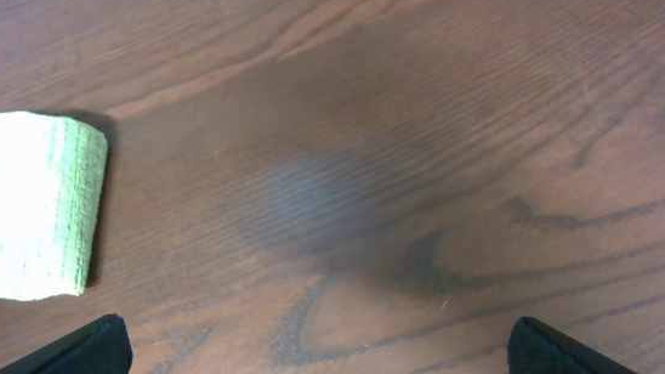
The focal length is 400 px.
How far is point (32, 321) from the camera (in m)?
0.272
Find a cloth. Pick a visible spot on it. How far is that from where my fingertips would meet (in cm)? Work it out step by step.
Where the fingertips would meet: pixel (312, 347), depth ≈ 9.5 cm
Cloth: pixel (16, 166), depth ≈ 27.3 cm
Ahead = object depth − fingertip depth = 27.3 − 9.5 = 17.8 cm
Right of the fingertips ≈ -20.8 cm
Down from the fingertips ≈ -6.0 cm
Total distance = √(ahead² + right² + down²) = √(17.8² + (-20.8)² + (-6.0)²) = 28.0 cm
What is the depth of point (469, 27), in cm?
30.9
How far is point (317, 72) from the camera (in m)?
0.314
